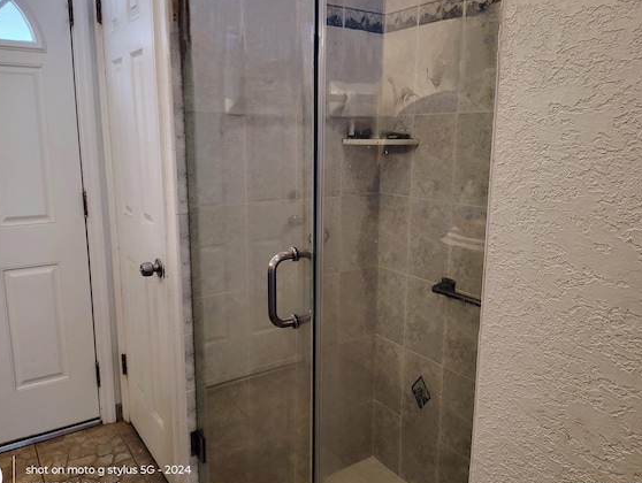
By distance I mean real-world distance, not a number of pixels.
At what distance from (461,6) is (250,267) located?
99cm

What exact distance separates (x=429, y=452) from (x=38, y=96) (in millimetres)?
2025

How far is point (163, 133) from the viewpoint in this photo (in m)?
1.51

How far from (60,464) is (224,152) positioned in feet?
4.90

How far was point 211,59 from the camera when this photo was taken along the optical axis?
142 cm

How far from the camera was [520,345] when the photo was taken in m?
0.53

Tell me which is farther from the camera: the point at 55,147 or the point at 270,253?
the point at 55,147

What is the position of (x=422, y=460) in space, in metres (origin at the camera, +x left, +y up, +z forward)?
(-0.37, -0.79, 1.76)

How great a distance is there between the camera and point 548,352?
1.65 feet

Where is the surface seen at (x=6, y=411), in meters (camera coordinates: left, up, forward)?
(1.34, -0.72, 2.04)

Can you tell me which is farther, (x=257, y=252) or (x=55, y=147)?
(x=55, y=147)

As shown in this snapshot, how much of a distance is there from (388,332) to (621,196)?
1.40 metres

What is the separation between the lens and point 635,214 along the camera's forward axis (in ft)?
1.38

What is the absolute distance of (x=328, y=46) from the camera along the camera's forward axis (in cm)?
118

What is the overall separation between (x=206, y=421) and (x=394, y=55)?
1.39 m

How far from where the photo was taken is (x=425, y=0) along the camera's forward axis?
152cm

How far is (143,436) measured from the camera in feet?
6.82

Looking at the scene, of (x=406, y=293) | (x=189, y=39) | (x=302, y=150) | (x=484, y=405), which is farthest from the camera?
(x=406, y=293)

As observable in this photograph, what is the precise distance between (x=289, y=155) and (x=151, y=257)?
0.78 metres

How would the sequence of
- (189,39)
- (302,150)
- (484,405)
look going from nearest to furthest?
(484,405)
(302,150)
(189,39)

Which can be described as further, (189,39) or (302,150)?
(189,39)

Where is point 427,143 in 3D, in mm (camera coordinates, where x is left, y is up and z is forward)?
(-349, 323, 1583)

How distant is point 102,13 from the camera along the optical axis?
1915 mm
